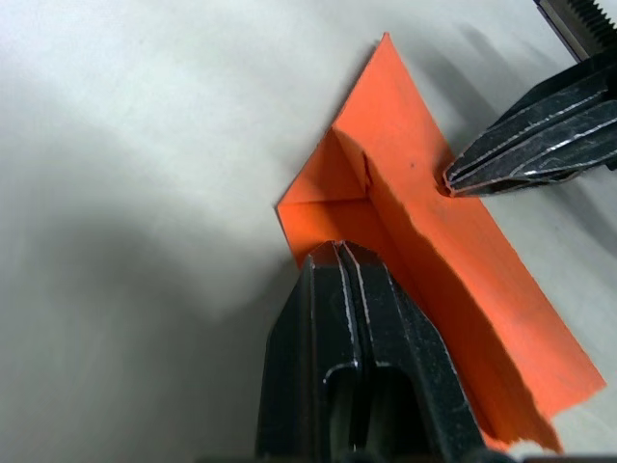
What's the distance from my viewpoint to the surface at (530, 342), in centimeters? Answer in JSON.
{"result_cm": 10.0}
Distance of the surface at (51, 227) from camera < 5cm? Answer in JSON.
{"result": false}
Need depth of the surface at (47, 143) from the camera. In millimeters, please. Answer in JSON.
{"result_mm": 83}
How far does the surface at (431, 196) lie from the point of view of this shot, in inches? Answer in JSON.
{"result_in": 4.6}
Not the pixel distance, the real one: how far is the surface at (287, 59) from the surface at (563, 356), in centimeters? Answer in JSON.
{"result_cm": 12.0}
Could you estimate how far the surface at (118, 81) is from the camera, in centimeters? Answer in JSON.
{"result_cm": 9.6}
